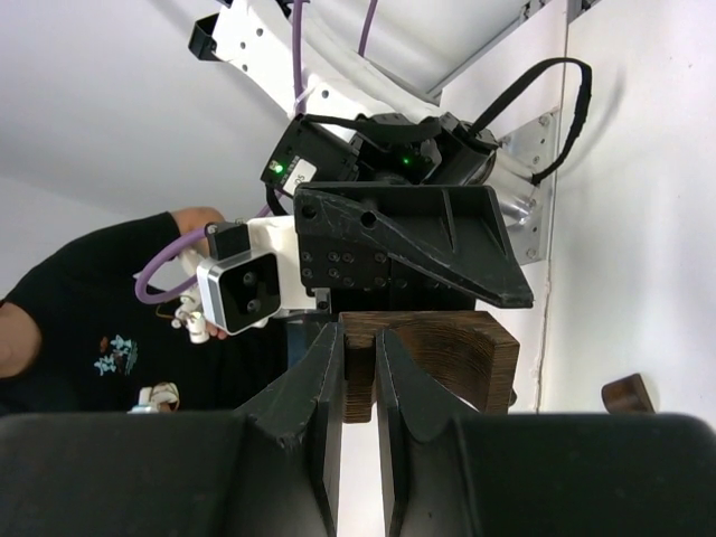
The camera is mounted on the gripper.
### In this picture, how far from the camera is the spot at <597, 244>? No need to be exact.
The camera sees the spot at <597, 244> at a depth of 44 cm.

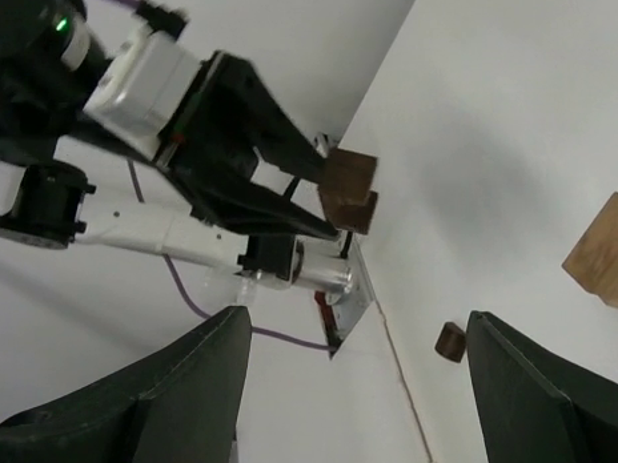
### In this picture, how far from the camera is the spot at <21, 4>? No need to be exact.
The camera sees the spot at <21, 4> at a depth of 29 cm.

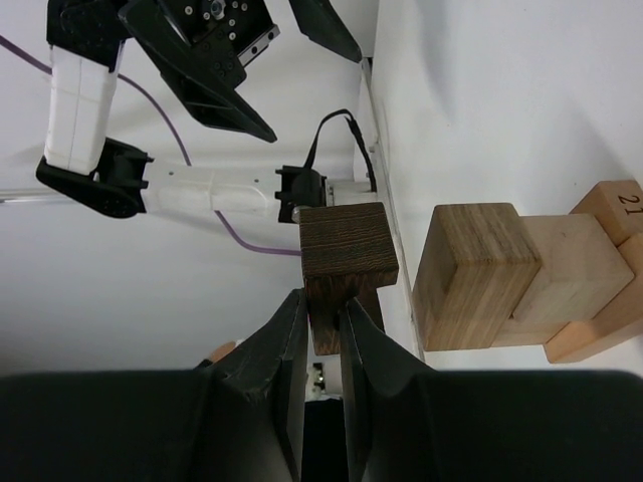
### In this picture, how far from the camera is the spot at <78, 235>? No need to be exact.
The camera sees the spot at <78, 235> at a depth of 122 cm.

